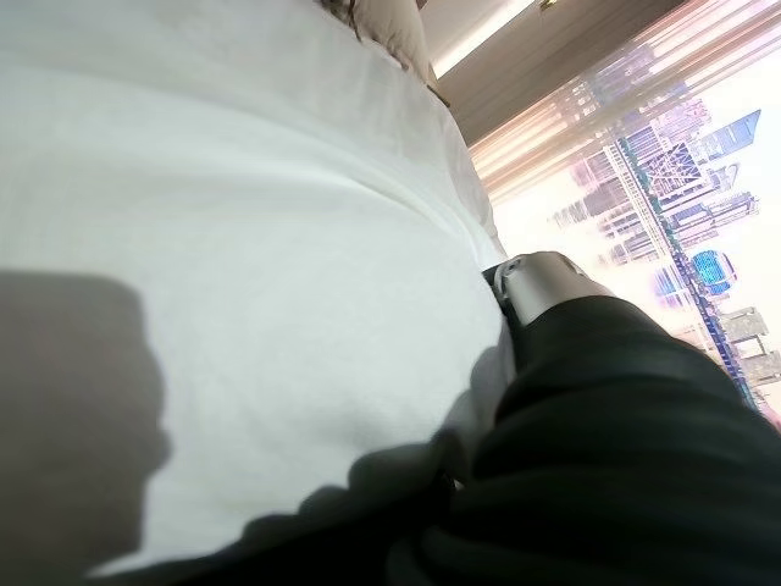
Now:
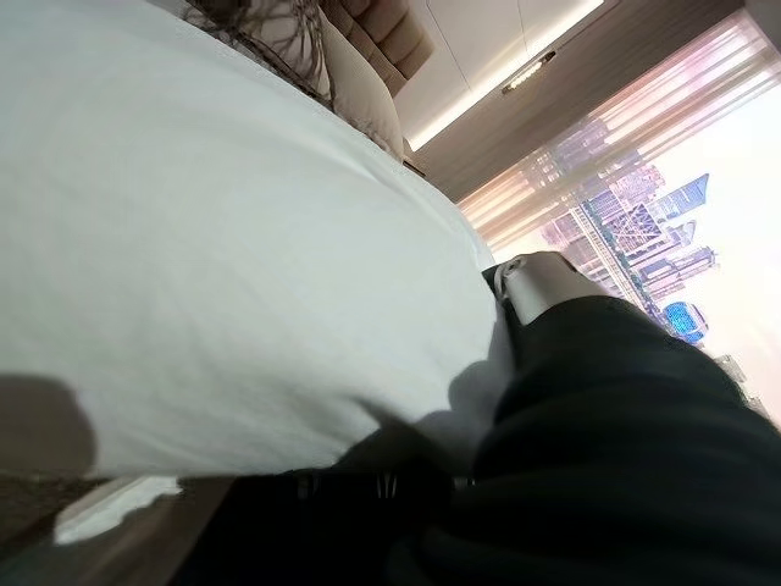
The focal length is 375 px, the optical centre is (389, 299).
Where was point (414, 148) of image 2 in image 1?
[438, 74]
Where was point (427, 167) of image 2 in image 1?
[452, 97]
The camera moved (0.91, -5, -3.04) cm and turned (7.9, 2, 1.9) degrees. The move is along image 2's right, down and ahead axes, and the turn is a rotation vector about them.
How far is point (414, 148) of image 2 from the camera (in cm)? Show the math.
In image 1: (438, 74)
Lens distortion: small
With the camera's turn undone = (438, 74) rotated by (-7.9, -2, -1.9) degrees = (416, 139)
Disparity in y = 139 - 148 = -9 px, too small to triangulate
Depth by eye: about 295.7 cm
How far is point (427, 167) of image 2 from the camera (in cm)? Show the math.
In image 1: (452, 97)
Lens distortion: small
With the camera's turn undone = (452, 97) rotated by (-7.9, -2, -1.9) degrees = (430, 159)
Disparity in y = 159 - 167 = -8 px, too small to triangulate
Depth by eye: about 298.3 cm
